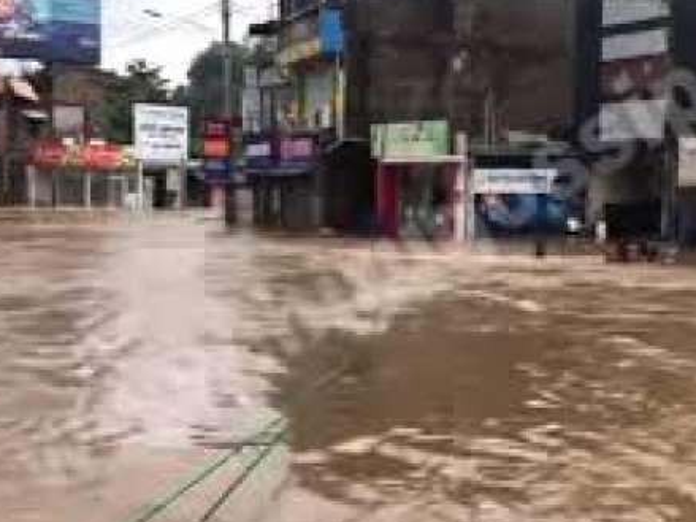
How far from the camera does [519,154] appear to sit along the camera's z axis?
48.6 meters

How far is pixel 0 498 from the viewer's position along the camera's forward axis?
9.25 m

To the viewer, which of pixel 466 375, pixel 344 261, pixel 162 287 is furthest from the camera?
pixel 344 261

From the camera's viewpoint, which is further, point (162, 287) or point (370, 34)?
point (370, 34)

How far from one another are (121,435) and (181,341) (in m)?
6.36

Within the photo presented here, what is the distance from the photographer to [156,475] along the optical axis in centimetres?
1005

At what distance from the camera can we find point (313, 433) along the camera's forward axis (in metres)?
11.7

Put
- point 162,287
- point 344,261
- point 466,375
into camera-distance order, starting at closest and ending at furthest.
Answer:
point 466,375 < point 162,287 < point 344,261

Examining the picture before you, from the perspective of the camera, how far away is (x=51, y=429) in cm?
1173

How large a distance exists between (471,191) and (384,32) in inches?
369

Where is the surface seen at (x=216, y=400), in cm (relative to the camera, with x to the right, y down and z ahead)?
(-120, 127, 1337)

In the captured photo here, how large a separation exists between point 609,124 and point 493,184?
4127 millimetres

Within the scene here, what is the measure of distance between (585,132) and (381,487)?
3934 cm

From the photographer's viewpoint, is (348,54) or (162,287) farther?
(348,54)

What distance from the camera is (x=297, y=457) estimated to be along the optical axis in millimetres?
10717

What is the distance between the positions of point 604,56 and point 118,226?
793 inches

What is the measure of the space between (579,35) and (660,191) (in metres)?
6.37

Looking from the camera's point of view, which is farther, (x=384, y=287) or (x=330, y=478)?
(x=384, y=287)

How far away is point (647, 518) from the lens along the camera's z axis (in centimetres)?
888

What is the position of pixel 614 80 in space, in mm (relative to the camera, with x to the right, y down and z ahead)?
(8394, -5697, 46143)

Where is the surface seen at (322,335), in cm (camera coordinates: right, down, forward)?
(-32, 95, 1876)

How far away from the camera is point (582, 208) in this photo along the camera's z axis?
155 feet

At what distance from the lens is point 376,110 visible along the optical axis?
5397cm
